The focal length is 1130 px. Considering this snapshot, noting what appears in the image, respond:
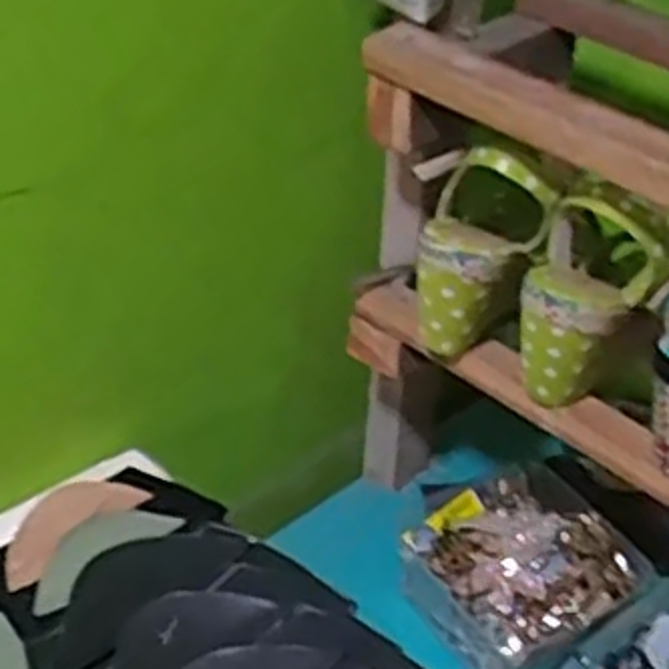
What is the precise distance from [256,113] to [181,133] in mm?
66

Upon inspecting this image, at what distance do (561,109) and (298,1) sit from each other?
229 millimetres

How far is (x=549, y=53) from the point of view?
87.2 cm

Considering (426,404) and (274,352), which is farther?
(426,404)

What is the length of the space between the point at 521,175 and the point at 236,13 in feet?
0.717

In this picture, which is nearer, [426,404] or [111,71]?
[111,71]

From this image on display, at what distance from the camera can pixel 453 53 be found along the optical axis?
2.353ft

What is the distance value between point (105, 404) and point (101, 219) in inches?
5.41

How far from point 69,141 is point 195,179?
0.119m

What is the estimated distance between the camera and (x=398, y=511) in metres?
0.999

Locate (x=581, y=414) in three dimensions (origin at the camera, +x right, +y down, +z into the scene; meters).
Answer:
(0.161, 0.052, 0.723)

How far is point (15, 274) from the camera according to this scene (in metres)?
0.707

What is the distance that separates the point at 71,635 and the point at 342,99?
42.5cm

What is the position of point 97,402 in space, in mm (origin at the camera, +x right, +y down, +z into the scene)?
(-166, 48, 805)

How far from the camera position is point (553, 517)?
35.89 inches

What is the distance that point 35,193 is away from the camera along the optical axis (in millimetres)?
694

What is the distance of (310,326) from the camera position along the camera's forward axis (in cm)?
92.4

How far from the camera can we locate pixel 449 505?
92.3cm

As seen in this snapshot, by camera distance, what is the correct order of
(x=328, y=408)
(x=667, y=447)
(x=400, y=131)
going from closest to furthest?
(x=667, y=447) < (x=400, y=131) < (x=328, y=408)

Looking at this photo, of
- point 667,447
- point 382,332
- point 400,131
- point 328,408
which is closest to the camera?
point 667,447

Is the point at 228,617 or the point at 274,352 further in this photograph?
the point at 274,352

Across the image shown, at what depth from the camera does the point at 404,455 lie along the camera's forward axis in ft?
3.352

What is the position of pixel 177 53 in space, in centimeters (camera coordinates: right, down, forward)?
(-10.1, -18.2, 74.3)
